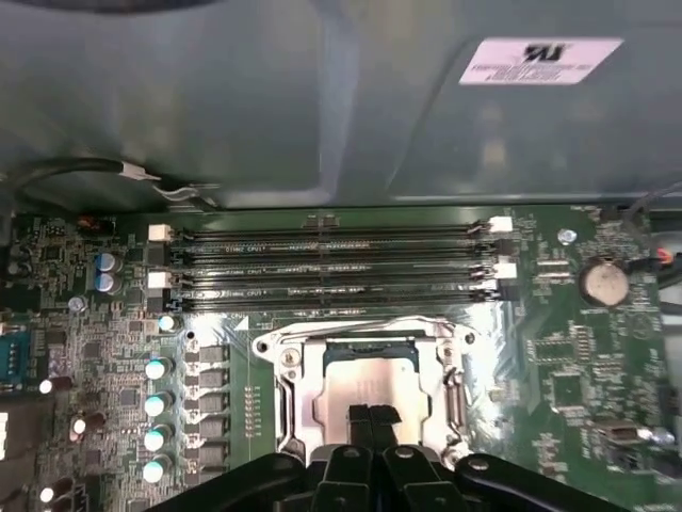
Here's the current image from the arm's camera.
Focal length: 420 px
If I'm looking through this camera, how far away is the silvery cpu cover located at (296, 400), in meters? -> roughly 0.182 meters
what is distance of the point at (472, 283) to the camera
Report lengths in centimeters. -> roughly 19.5 centimeters
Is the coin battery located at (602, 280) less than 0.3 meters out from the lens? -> yes
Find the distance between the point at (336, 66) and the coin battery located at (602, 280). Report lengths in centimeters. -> roughly 16.8 centimeters
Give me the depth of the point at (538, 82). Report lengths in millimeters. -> roughly 102 millimeters
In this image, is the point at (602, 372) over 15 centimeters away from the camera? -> yes
